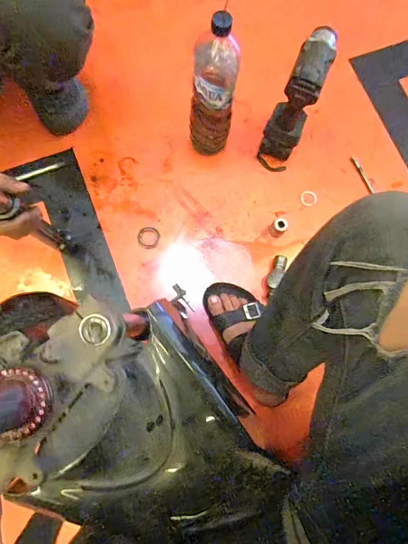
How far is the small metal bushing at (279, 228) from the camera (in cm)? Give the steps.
Edge pixels: (285, 219), (271, 236)
Real size across the view ~ 5.0 cm
Apparent size = sqrt((285 - 271)**2 + (236 - 219)**2) = 22 px
Focal length ~ 330 px
Depth = focal length * real size / apparent size = 330 * 5.0 / 22 = 75.0 cm
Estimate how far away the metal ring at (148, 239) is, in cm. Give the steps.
Edge pixels: (136, 237), (160, 237)
Real size across the view ~ 5.3 cm
Apparent size = 160 - 136 = 24 px
Depth = focal length * real size / apparent size = 330 * 5.3 / 24 = 72.9 cm
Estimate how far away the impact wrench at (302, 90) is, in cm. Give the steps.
Edge pixels: (330, 27), (266, 169)
Real size across the view ~ 32.9 cm
Apparent size = sqrt((330 - 266)**2 + (169 - 27)**2) = 156 px
Depth = focal length * real size / apparent size = 330 * 32.9 / 156 = 69.6 cm
